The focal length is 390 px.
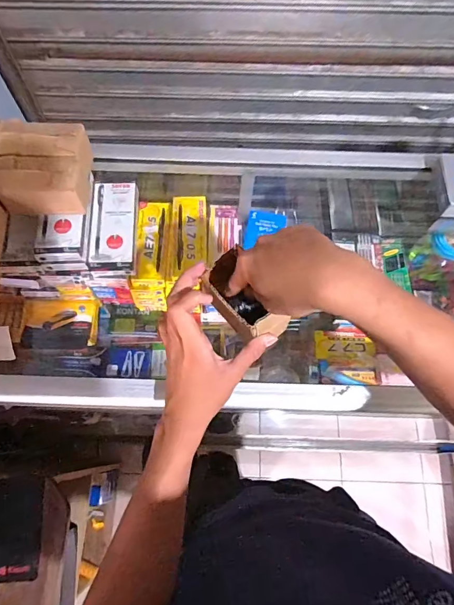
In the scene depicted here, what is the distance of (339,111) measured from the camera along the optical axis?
941 mm

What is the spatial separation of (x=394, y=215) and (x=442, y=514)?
1.124 metres

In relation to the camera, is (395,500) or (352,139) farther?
(395,500)

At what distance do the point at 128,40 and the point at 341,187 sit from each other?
0.513 metres

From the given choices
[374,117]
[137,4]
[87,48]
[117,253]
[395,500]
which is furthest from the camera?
[395,500]

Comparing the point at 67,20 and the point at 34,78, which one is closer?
the point at 67,20

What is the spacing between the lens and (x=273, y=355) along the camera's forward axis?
3.282 ft

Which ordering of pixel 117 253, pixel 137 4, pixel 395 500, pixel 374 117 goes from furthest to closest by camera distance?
pixel 395 500
pixel 374 117
pixel 137 4
pixel 117 253

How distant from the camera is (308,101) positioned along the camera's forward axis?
0.906 meters

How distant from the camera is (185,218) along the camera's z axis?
25.49 inches

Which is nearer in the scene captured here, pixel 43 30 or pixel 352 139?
pixel 43 30

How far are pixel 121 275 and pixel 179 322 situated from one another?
10.22 inches

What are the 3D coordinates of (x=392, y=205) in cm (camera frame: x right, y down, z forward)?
(33.6, -19.5, 81.2)

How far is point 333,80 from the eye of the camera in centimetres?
86.8

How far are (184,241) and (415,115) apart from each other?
67.9 cm

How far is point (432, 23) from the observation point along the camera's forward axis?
0.767 meters

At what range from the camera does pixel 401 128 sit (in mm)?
981

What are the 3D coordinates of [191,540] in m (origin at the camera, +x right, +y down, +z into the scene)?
(-0.040, 0.266, 0.410)

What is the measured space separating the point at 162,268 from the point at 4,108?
0.740 meters

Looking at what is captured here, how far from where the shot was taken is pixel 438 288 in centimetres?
72.9

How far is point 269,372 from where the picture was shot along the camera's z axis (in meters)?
0.997

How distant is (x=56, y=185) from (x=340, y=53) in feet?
2.131

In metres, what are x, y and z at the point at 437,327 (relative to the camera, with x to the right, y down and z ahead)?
(0.161, 0.020, 0.299)
